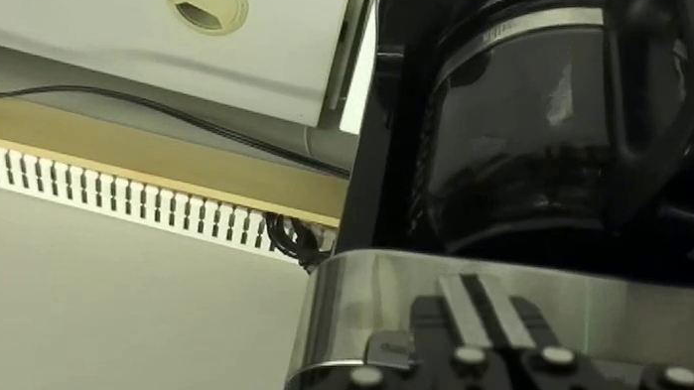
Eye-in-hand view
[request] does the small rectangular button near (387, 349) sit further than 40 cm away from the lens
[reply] no
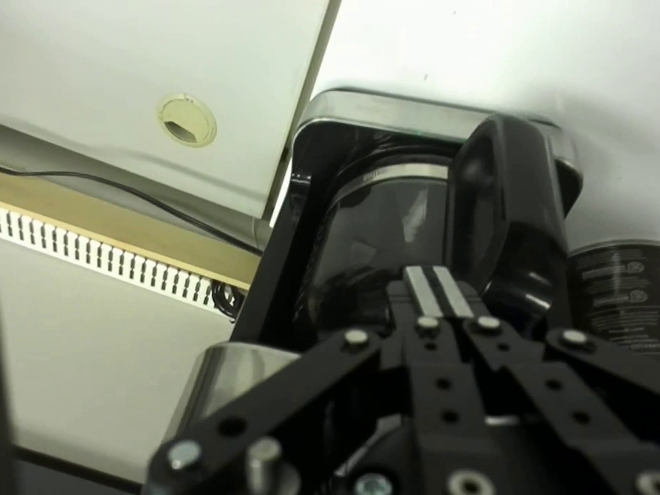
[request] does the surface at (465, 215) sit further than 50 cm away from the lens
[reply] no
